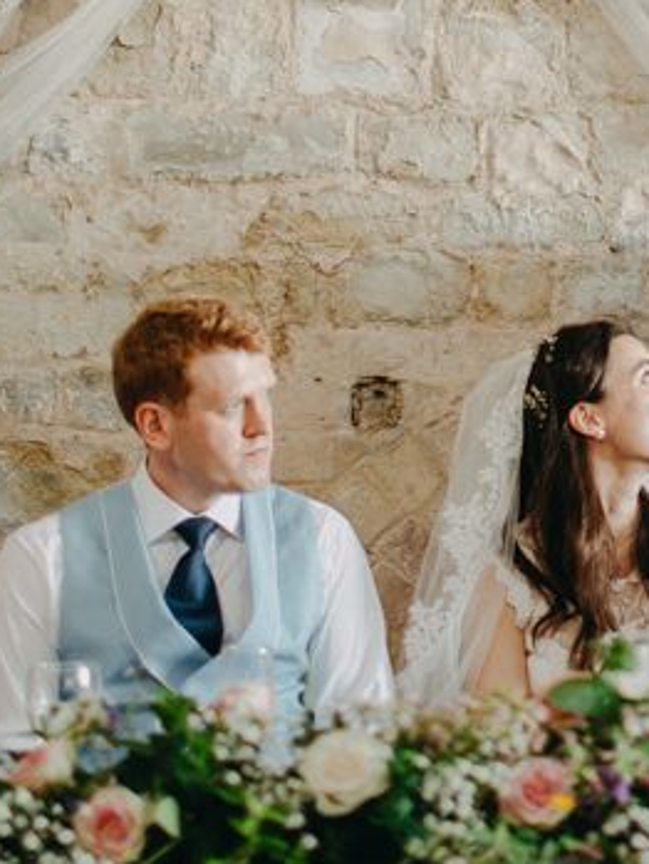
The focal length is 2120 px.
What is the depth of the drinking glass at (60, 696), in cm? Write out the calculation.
Endpoints: (41, 663), (41, 733)
Real size ~ 7.7 cm
Size in the image = 733 - 663 = 70 px
Depth = focal length * real size / size in the image = 2120 * 7.7 / 70 = 233.2 cm
